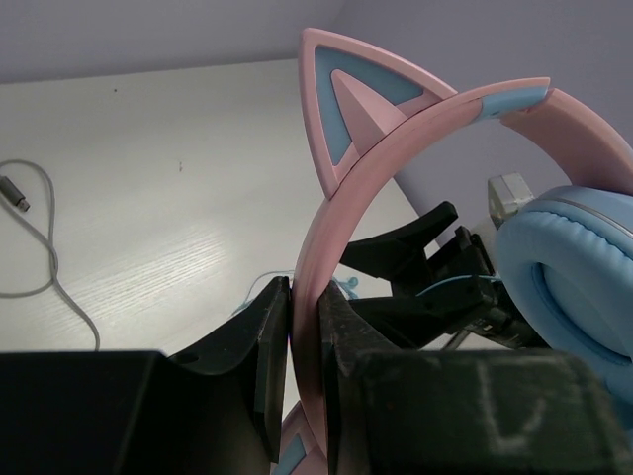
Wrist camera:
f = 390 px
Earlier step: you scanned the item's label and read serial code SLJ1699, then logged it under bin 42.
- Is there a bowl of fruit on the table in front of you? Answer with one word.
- No
- Q: distance between pixel (510,412) and the pink cat-eared headband at pixel (396,148)? (in millimeters) A rough figure will do. Use a full sentence.
- Measured in 3D, the distance from pixel (510,412) to the pink cat-eared headband at pixel (396,148) is 99 mm.
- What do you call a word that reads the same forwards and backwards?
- A palindrome
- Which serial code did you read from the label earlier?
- The serial code you read was SLJ1699.
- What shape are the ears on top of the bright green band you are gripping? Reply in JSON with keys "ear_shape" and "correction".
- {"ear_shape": "pointed, like a cat's ears", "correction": "The band is mostly pink, not bright green."}
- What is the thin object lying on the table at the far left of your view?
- A grey cable
